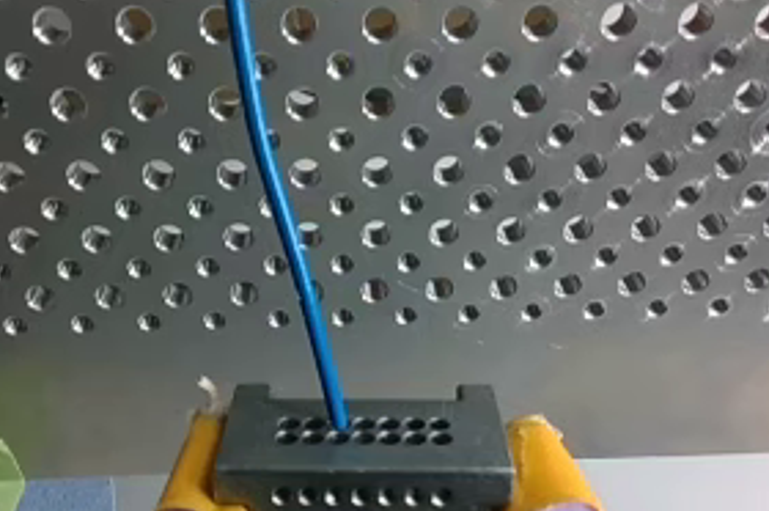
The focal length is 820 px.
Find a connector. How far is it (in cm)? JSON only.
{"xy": [358, 449], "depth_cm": 11.7}
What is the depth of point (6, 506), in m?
0.296
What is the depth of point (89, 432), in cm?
28.3
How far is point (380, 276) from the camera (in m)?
0.252
